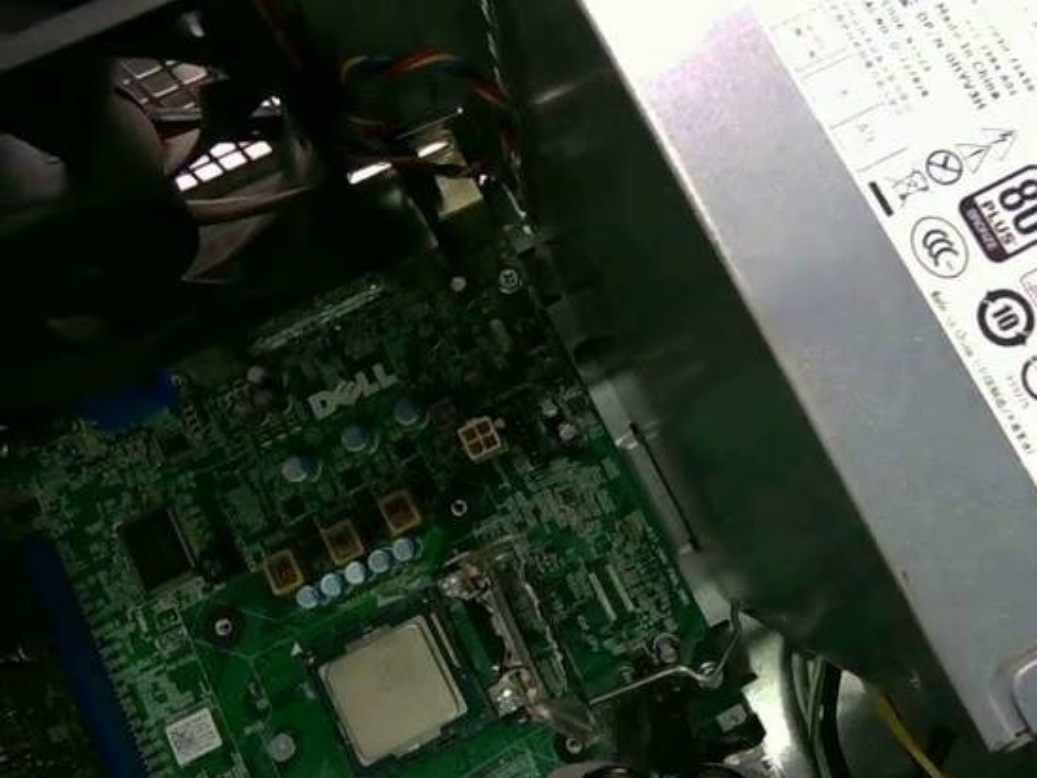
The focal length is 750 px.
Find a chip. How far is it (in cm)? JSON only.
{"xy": [391, 686], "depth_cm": 20.9}
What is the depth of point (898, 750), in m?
0.226
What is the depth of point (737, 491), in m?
0.142
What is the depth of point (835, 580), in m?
0.106
